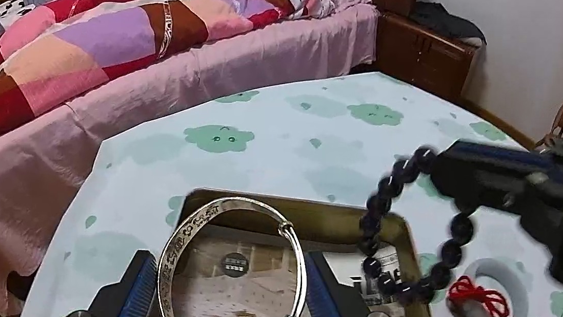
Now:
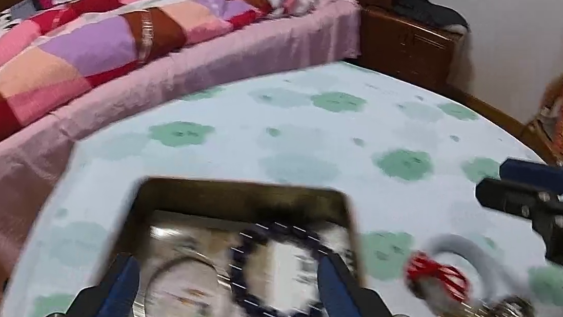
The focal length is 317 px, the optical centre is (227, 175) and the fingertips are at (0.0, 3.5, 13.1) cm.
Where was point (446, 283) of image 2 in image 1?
[489, 308]
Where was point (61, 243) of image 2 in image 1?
[90, 254]
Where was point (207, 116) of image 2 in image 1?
[245, 121]
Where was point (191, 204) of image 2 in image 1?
[238, 218]
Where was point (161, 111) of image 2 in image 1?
[195, 112]
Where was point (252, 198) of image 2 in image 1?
[301, 214]
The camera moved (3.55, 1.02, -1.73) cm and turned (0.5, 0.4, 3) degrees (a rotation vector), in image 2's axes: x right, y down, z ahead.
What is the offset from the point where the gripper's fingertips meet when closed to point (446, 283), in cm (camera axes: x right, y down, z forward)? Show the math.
In image 1: (489, 308)
Lens distortion: too large to triangulate
Depth ~ 16.2 cm
Right of the camera ~ 14.4 cm
Down from the camera ~ 7.0 cm
Offset = (right, down, depth) - fingertips = (14.4, 7.0, 16.2) - (0.0, 3.5, 13.1) = (14.4, 3.5, 3.1) cm
Between the fingers? no
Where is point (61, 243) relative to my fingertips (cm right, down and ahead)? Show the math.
In image 1: (90, 254)
Lens distortion: too large to triangulate
Depth ~ 22.5 cm
Right of the camera ~ -13.3 cm
Down from the camera ~ 5.4 cm
Offset = (right, down, depth) - fingertips = (-13.3, 5.4, 22.5) - (0.0, 3.5, 13.1) = (-13.3, 1.9, 9.4) cm
Between the fingers? no
